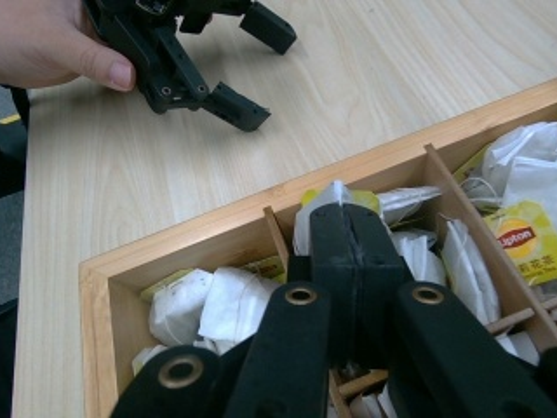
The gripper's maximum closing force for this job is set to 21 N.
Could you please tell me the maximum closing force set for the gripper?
21 N
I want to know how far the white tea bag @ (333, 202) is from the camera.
11.8 centimetres.
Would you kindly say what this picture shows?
It shows a black gripper over a divided wooden box of tea bags on a table, with a person's hand near another black device.
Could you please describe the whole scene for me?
A wooden box split into compartments sits on a light wood-grain table, holding white tea bags and some yellow packaging. A black gripper reaches over the box from the bottom of the view. At the upper left, a hand is beside another black mechanical device with finger-like parts.
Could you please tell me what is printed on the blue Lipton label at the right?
The label is yellow, not blue; it reads "Lipton".
